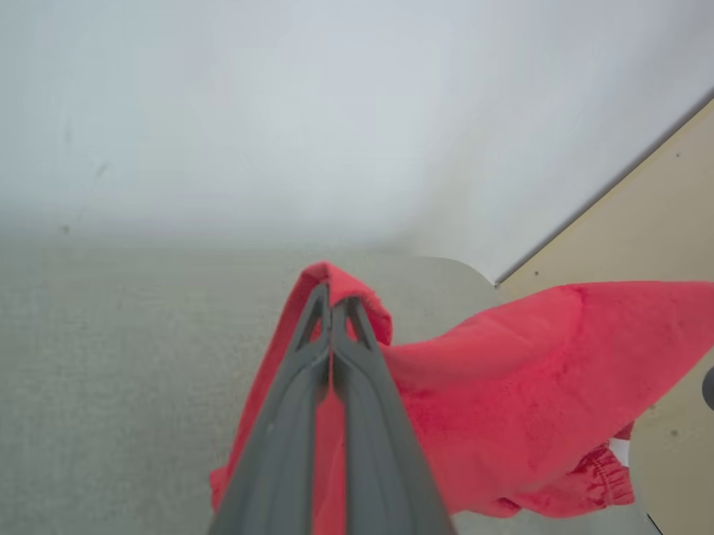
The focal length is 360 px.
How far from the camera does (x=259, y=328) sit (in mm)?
330

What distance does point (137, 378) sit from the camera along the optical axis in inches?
9.19

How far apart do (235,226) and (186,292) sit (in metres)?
0.198

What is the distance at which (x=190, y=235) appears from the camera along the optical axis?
45.8cm

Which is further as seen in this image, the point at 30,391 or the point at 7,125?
the point at 7,125

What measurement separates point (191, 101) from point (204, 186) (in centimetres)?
10.4

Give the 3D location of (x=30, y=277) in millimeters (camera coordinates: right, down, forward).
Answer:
(-233, 7, 235)

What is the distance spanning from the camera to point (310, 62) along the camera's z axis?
38.2 cm

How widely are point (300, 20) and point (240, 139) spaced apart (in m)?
0.133

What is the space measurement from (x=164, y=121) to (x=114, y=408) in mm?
270

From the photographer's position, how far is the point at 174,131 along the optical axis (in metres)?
0.358

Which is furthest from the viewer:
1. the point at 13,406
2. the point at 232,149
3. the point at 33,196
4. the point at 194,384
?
the point at 232,149

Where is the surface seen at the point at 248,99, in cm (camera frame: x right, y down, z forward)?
(-11.3, -17.5, 37.6)

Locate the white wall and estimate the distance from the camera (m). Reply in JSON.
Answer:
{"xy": [223, 111], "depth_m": 0.371}

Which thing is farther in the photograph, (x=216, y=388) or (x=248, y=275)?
(x=248, y=275)

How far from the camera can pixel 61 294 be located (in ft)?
0.788

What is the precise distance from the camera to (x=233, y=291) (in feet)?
1.123

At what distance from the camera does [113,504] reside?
18.1cm
